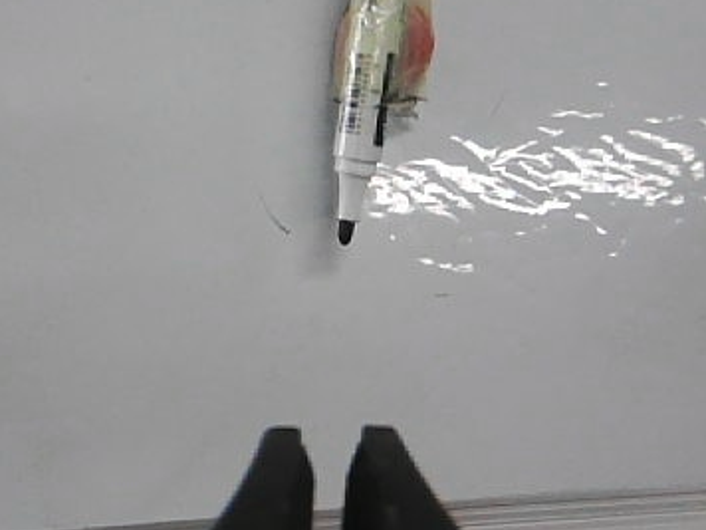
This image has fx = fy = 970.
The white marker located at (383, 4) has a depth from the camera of 27.9 centimeters.
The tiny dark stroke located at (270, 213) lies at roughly 30.6 centimeters from the camera.
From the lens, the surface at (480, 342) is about 31.3 centimeters away.
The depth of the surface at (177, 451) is 30.9 centimeters.
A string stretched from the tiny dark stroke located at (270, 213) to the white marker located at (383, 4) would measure 7.3 centimeters.
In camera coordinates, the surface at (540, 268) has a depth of 31.3 centimeters.
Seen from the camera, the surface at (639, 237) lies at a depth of 31.5 centimeters.
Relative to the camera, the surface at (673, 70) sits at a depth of 31.2 centimeters.
